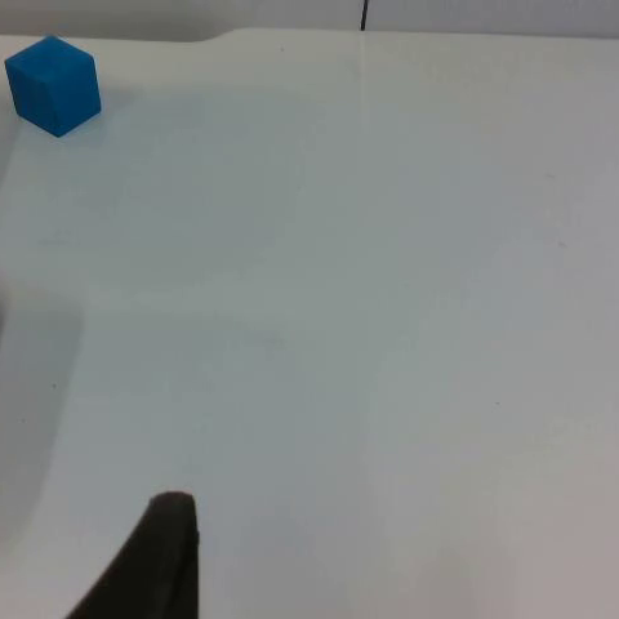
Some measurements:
**Compared with the spot now at the image centre, does the blue cube @ (54, 84) slip out of the picture later or earlier when the camera turns right?**
Earlier

**Rotate the picture 90 degrees anticlockwise: which edge, top or bottom, is the blue cube @ (54, 84) now closer to?**
Bottom

